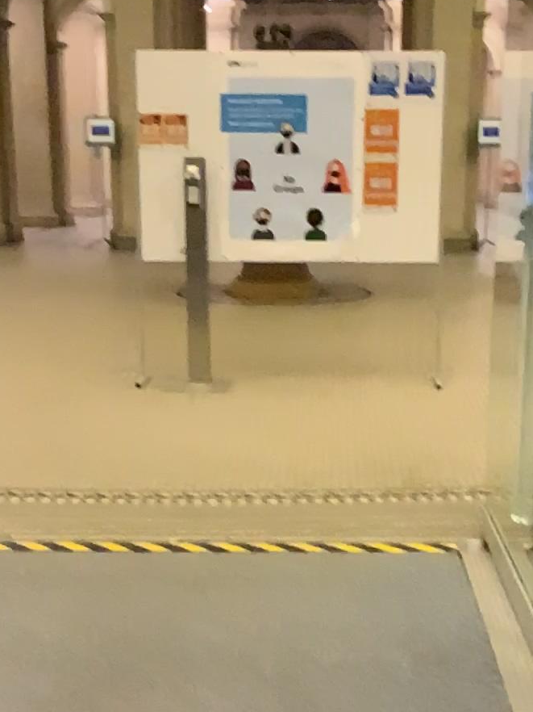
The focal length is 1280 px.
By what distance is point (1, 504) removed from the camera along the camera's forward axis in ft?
16.3

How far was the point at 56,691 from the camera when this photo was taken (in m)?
3.35

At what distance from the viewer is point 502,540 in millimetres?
4584

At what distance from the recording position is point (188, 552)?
4.56 m

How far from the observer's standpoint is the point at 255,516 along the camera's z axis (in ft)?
16.1

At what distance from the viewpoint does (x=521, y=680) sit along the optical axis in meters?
3.40

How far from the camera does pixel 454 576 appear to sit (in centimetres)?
430
